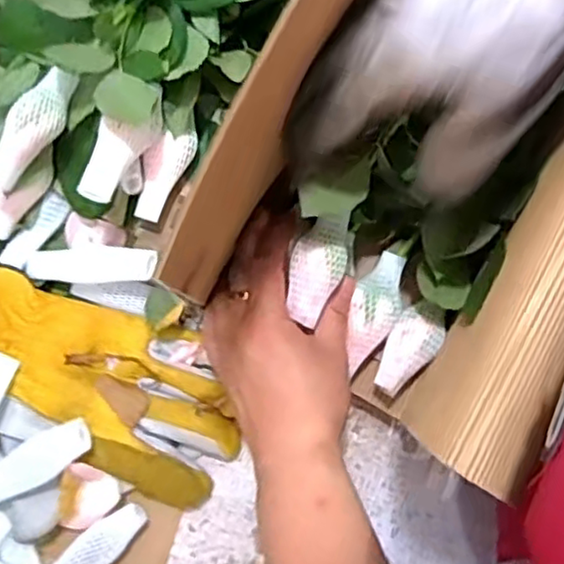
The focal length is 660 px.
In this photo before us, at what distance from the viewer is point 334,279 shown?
0.381 metres

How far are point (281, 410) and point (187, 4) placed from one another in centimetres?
26.4

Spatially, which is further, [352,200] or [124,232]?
[124,232]

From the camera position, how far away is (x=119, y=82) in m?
0.402

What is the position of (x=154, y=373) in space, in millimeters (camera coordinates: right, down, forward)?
(-84, 59, 443)

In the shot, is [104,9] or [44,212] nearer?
[104,9]

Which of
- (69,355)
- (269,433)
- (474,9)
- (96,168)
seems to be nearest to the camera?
(474,9)

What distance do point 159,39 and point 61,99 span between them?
0.239 feet

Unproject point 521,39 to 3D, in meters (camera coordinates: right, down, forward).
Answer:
(0.103, -0.103, 0.273)

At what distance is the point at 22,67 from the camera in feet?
1.462

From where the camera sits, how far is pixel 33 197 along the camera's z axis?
455 millimetres

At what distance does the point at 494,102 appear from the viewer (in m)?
0.287

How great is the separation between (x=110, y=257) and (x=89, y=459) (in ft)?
0.417

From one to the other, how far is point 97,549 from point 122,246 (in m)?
0.194

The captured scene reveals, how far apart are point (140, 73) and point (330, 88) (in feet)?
0.499

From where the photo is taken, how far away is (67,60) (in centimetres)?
39.2

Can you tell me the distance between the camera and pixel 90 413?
1.401 feet

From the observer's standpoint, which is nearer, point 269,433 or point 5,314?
point 269,433

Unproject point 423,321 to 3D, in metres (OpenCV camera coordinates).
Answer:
(0.086, 0.023, 0.404)

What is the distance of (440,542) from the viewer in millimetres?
449

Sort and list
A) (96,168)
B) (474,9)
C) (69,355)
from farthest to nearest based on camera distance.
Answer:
(69,355)
(96,168)
(474,9)

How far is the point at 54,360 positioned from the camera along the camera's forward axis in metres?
0.434

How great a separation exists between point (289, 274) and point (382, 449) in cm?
14.9
